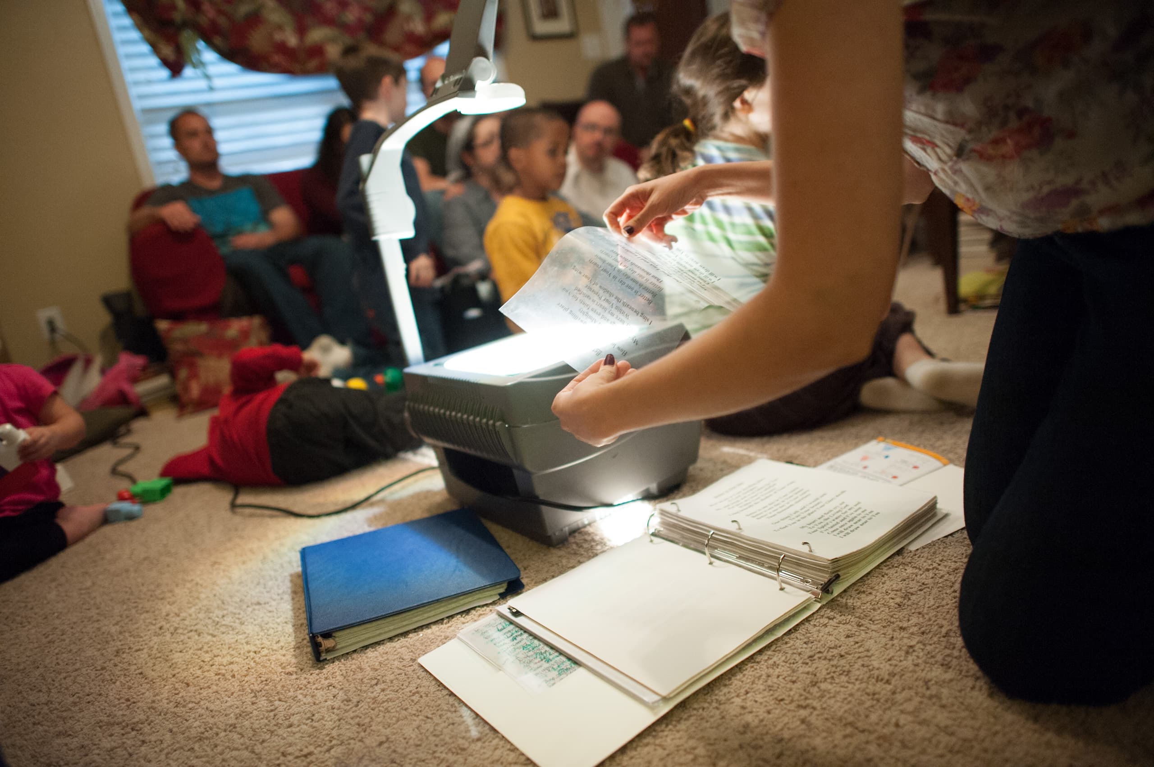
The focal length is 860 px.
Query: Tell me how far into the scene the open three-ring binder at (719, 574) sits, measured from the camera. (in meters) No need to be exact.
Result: 1.0 metres
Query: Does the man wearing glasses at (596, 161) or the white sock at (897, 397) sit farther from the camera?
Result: the man wearing glasses
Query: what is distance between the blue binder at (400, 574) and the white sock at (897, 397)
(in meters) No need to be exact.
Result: 0.9 metres
